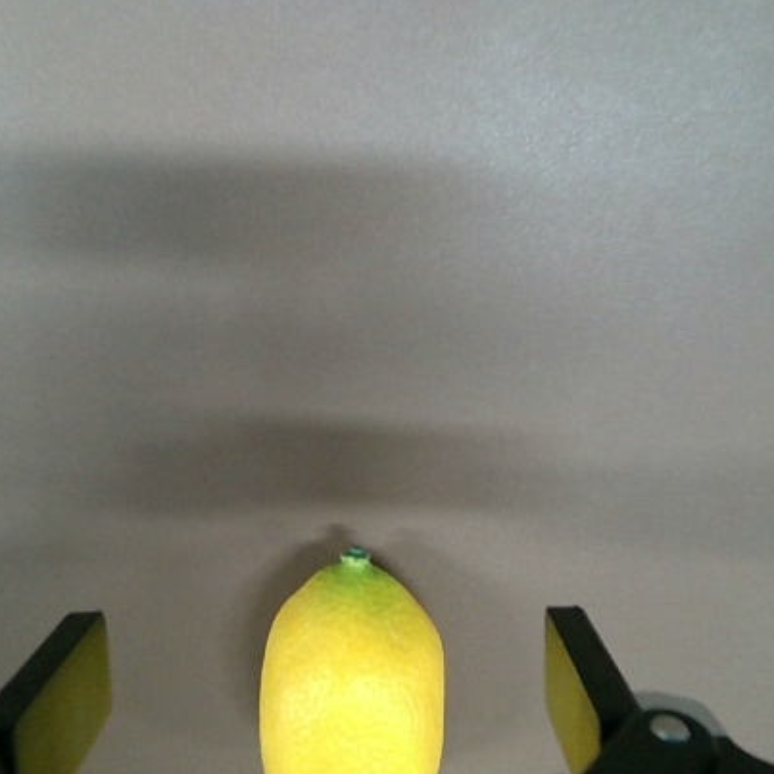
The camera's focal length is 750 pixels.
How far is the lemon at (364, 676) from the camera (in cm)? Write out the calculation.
Real size ≈ 5.6 cm
Edge pixels: (262, 676), (442, 676)
Apparent size = 442 − 262 = 180 px
Depth = focal length × real size / apparent size = 750 × 5.6 / 180 = 23.3 cm
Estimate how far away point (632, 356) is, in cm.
24.1
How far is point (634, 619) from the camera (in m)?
0.264
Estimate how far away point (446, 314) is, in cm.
24.1
